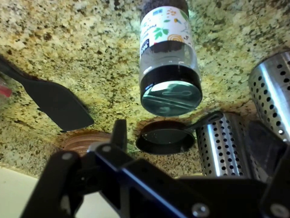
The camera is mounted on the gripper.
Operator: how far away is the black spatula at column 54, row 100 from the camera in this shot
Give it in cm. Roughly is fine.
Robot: 47 centimeters.
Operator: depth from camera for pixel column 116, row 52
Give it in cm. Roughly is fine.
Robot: 37 centimeters.
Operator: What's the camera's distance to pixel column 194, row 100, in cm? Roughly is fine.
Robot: 23 centimeters.
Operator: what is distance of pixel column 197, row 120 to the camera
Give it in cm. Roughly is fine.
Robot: 54 centimeters.
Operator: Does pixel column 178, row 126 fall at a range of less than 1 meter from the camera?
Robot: Yes.
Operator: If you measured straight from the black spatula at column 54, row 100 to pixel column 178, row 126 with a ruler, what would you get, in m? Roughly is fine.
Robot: 0.30 meters.
